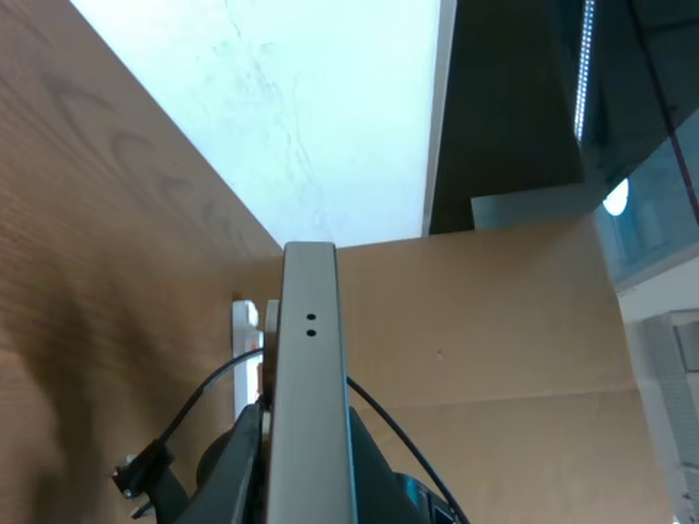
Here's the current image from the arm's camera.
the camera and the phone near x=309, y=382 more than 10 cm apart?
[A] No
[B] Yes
[A]
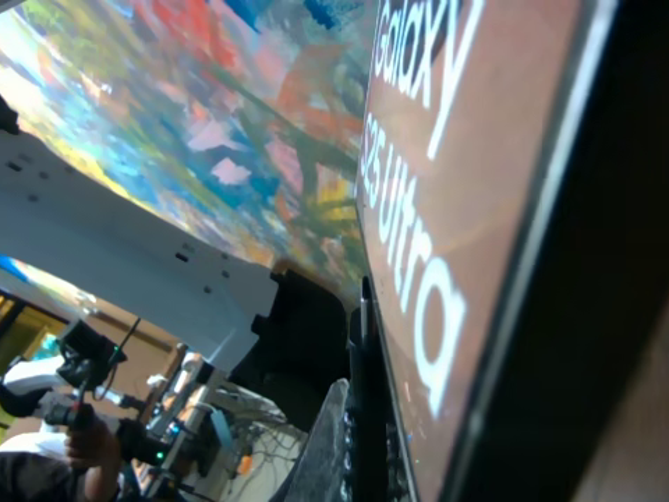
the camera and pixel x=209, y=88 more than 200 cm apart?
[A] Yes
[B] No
[B]
